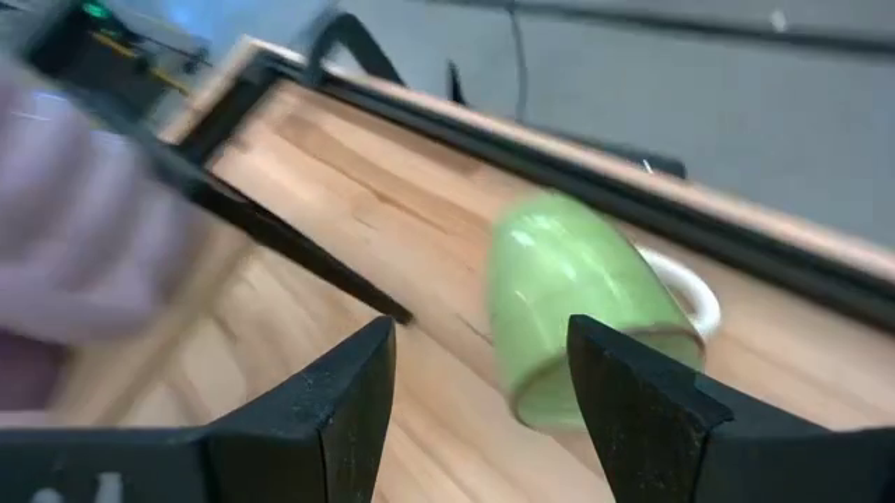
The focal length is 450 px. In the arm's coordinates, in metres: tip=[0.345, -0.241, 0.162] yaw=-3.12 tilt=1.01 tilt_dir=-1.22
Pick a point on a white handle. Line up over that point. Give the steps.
White handle: at (678, 278)
Going straight down, the gripper lands at: (611, 442)
Offset right in the picture ≈ 0.052 m
Offset up in the picture ≈ 0.078 m
Picture right, in the arm's axes = (cos(yaw), sin(yaw)) = (cos(-3.12), sin(-3.12)) = (-1.000, -0.022)
Picture up, in the arm's axes = (-sin(yaw), cos(yaw)) = (0.022, -1.000)
Move = offset right × picture right + offset up × picture up = 0.052 × (-1.000, -0.022) + 0.078 × (0.022, -1.000) = (-0.050, -0.079) m
New position = tip + move = (0.345, -0.241) + (-0.050, -0.079) = (0.295, -0.320) m
Length of the move = √((-0.050)² + (-0.079)²) = 0.093 m
Lined up already (within 0.02 m)? 0.093 ≥ 0.02, so no
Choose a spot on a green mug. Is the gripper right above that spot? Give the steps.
Green mug: at (567, 267)
Going straight down, the gripper lands at: (611, 442)
Offset right in the picture ≈ 0.005 m, ignoring height (the point only appears left of the landing spot because of the viewpoint)
Offset up in the picture ≈ 0.060 m
Picture right, in the arm's axes = (cos(yaw), sin(yaw)) = (cos(-3.12), sin(-3.12)) = (-1.000, -0.022)
Picture up, in the arm's axes = (-sin(yaw), cos(yaw)) = (0.022, -1.000)
Move = offset right × picture right + offset up × picture up = 0.005 × (-1.000, -0.022) + 0.060 × (0.022, -1.000) = (-0.004, -0.060) m
New position = tip + move = (0.345, -0.241) + (-0.004, -0.060) = (0.341, -0.301) m
Length of the move = √((-0.004)² + (-0.060)²) = 0.060 m
Lined up (within 0.02 m)? 0.060 ≥ 0.02, so no
